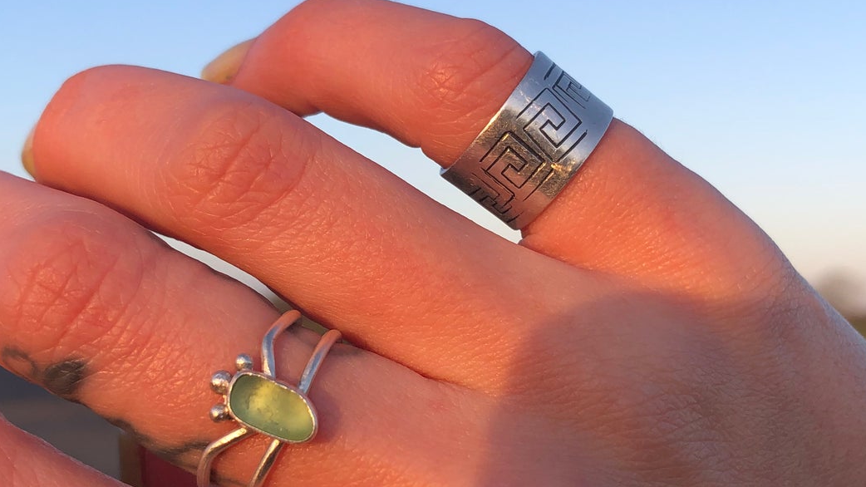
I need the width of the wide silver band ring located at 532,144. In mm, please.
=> 11 mm
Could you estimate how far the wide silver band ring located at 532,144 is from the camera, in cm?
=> 12.4 cm
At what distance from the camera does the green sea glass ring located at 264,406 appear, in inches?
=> 4.3 in
